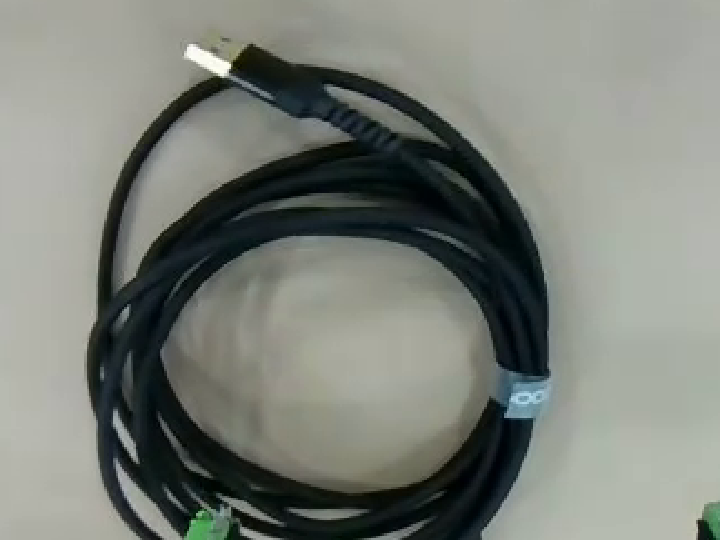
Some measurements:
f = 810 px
range to pixel (158, 470): 22.6 cm
pixel (241, 458) distance to camera: 24.0 cm
pixel (281, 170) camera range: 21.6 cm
camera range to pixel (105, 107): 22.2 cm
camera range to pixel (543, 156): 21.3 cm
distance from camera to pixel (667, 458): 23.0 cm
pixel (496, 272) z-depth: 20.5 cm
